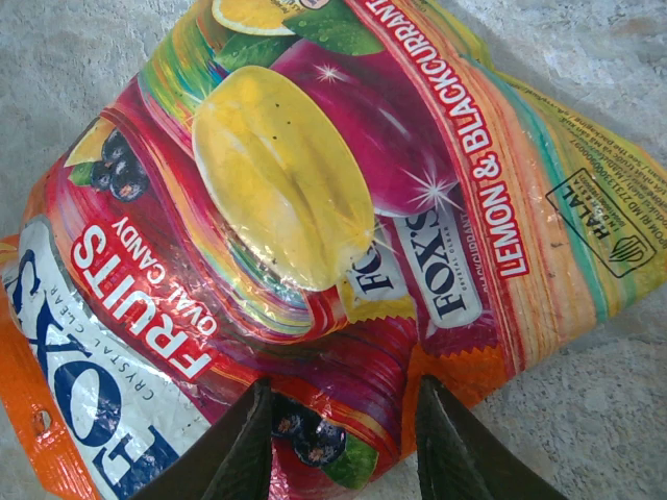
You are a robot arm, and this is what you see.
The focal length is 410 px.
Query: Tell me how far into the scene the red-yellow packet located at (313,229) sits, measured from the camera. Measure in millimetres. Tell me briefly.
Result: In camera coordinates, the red-yellow packet located at (313,229) has a depth of 86 mm.
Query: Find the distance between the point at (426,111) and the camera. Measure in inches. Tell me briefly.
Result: The camera sees the point at (426,111) at a depth of 3.3 in.
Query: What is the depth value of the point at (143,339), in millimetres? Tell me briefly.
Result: Seen from the camera, the point at (143,339) lies at a depth of 93 mm.
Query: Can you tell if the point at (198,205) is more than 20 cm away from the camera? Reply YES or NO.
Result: NO
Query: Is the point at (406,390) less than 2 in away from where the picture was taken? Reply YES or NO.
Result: NO
